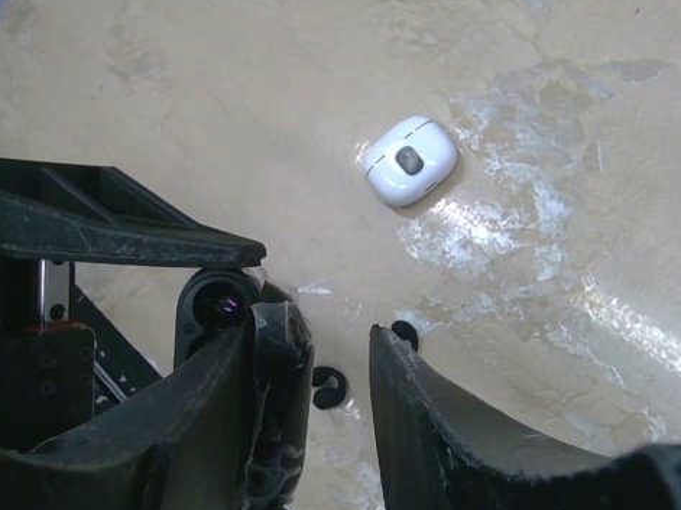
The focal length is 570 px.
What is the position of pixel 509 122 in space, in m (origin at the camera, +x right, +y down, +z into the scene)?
(0.101, -0.079, 0.347)

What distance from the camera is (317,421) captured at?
35.0cm

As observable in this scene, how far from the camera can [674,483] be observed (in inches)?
1.29

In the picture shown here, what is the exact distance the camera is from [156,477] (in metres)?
0.063

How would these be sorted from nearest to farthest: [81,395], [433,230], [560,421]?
[81,395]
[560,421]
[433,230]

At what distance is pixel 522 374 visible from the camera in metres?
0.313

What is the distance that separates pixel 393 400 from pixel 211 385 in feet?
0.107

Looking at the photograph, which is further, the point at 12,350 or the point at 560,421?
the point at 560,421

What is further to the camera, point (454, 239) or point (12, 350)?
point (454, 239)

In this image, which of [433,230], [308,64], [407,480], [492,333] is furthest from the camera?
[308,64]

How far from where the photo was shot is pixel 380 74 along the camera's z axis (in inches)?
15.23

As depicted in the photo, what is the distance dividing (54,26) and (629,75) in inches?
19.52

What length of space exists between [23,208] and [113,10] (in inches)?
17.39

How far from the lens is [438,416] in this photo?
0.086m

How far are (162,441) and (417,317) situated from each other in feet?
0.913

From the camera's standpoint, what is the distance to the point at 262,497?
0.142m

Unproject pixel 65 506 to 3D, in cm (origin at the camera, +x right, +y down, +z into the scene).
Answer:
(-2.3, 2.1, 4.6)

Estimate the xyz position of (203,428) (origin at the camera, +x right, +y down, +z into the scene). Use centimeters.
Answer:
(-2.2, 2.8, 8.9)

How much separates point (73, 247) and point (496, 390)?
24.7 centimetres

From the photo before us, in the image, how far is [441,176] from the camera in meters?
0.341

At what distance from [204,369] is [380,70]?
32.0cm

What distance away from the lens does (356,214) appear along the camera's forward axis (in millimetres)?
371

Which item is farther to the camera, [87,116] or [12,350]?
[87,116]
